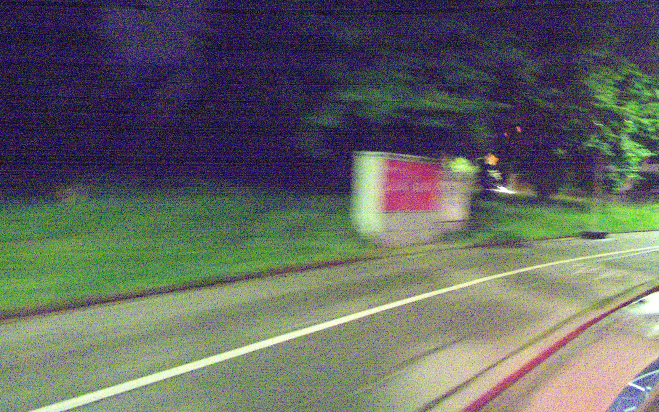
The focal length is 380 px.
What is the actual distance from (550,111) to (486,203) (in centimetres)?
519

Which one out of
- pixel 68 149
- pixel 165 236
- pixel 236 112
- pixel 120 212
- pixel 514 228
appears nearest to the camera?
pixel 165 236

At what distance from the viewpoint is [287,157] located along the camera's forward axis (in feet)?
65.1

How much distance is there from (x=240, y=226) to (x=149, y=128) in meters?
12.8

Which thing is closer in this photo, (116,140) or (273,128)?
(116,140)

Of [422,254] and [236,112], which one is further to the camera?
[236,112]

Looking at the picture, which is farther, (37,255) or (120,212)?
(120,212)

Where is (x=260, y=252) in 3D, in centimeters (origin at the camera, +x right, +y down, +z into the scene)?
(-108, 71, 597)

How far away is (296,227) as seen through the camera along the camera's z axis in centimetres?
707

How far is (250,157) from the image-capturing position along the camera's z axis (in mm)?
17428

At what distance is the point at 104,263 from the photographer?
467 cm

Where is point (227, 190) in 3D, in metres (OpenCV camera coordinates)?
(-2.52, -0.37, 9.40)

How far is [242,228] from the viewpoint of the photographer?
21.8 ft

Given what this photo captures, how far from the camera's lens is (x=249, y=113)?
15.6m

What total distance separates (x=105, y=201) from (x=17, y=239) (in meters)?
1.61

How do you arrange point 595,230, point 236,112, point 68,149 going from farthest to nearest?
point 236,112, point 68,149, point 595,230

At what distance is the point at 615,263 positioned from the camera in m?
7.39

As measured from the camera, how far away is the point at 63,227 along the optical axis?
5210 mm

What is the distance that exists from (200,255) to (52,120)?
11.0 m

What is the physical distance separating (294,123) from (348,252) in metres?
5.43

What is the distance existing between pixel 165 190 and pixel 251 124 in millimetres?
8971

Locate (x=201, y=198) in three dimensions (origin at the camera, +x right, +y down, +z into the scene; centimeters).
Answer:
(-266, -16, 789)

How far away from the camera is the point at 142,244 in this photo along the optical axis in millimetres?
5380
